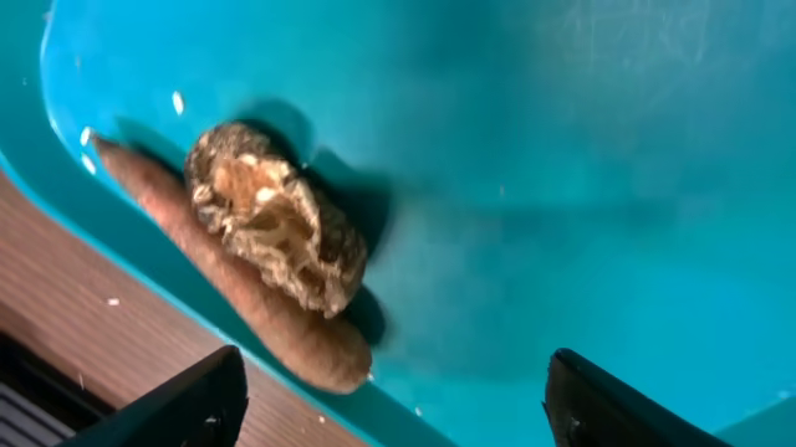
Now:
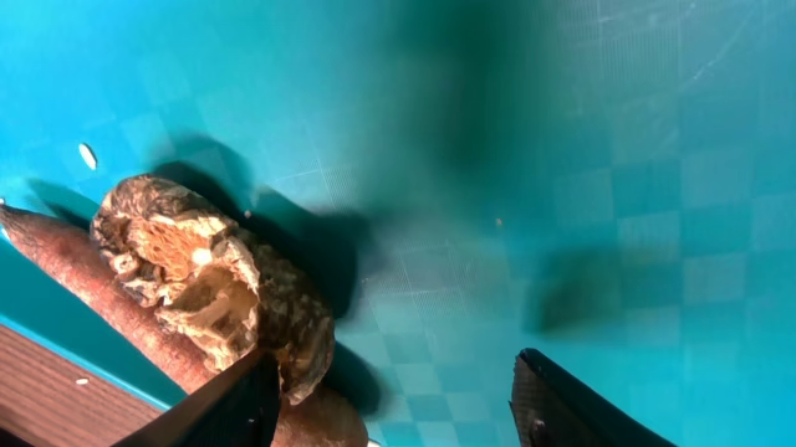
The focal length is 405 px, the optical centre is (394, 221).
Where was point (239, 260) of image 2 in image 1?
[303, 197]
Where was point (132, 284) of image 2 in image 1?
[206, 211]
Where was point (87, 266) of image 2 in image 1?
[165, 191]
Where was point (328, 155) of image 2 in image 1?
[380, 128]
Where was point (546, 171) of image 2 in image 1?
[541, 160]
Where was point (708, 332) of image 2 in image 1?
[641, 294]
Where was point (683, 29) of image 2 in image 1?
[646, 72]
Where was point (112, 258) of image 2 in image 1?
[196, 187]
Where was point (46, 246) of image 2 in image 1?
[133, 171]
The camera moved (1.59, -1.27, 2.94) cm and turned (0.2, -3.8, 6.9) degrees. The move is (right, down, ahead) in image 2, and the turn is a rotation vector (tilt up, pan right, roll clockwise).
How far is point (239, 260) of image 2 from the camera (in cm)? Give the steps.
Match in image 1: (303, 197)
Lens distortion: small
Corrected for the turn = (303, 197) rotated by (-0.2, 3.8, -6.9) degrees = (329, 208)
Disparity in x = 329 - 239 = 90 px
Pixels from centre = 329 - 394 = -65 px
Depth = (focal length * move right - pixels from centre * move ahead) / disparity = (405 * 1.59 - (-65) * 2.94) / 90 = (643.95 - (-191.1)) / 90 = 835.05 / 90 = 9.3 cm
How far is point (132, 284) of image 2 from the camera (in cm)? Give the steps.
Match in image 1: (206, 211)
Lens distortion: small
Corrected for the turn = (206, 211) rotated by (-0.2, 3.8, -6.9) degrees = (238, 233)
Disparity in x = 238 - 132 = 106 px
Pixels from centre = 238 - 394 = -156 px
Depth = (focal length * move right - pixels from centre * move ahead) / disparity = (405 * 1.59 - (-156) * 2.94) / 106 = (643.95 - (-458.64)) / 106 = 1102.59 / 106 = 10.4 cm
